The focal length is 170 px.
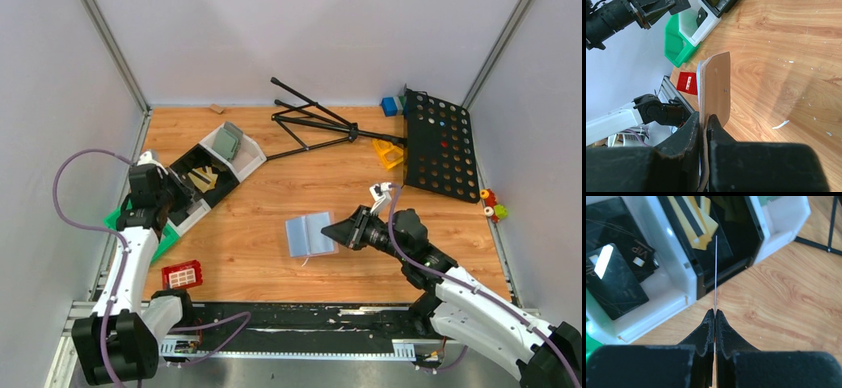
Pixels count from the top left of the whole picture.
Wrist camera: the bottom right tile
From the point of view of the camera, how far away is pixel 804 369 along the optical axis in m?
0.031

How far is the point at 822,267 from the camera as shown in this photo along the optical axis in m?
0.448

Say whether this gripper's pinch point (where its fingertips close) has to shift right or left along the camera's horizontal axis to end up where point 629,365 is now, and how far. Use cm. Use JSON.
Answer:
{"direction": "left", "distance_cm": 1.7}

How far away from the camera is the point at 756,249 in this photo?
26.5 centimetres

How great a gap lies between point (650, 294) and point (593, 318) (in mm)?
93

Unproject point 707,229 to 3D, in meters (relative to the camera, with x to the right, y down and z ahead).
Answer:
(-0.010, -0.102, 0.283)

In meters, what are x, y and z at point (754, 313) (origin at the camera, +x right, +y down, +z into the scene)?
(0.084, 0.044, 0.350)

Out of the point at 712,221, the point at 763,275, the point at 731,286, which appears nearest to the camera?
the point at 712,221

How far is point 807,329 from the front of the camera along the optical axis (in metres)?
0.434

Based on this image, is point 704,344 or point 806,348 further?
point 806,348

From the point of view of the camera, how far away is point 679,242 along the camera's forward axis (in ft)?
0.632

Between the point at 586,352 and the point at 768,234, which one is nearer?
the point at 586,352

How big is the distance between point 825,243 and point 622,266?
482mm

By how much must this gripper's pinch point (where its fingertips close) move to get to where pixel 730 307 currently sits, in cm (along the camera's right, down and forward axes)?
(3.0, 1.0, 17.3)

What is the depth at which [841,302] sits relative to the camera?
0.504 m

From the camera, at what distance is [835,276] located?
48.2cm

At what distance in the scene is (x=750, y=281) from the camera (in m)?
0.341

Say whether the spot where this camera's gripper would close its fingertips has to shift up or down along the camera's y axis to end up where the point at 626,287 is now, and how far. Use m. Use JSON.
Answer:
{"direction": "up", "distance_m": 0.025}

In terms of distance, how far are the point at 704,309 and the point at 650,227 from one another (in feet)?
0.494

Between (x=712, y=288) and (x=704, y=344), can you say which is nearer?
(x=704, y=344)

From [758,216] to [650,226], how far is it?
0.145 metres

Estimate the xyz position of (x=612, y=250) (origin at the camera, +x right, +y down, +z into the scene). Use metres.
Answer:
(-0.125, -0.051, 0.214)

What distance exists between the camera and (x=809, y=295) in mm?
429

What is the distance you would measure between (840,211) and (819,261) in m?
0.166

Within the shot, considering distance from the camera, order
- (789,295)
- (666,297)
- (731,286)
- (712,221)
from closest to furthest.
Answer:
1. (666,297)
2. (712,221)
3. (731,286)
4. (789,295)

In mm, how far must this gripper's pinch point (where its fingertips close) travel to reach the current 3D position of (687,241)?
93

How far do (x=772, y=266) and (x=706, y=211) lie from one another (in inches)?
6.96
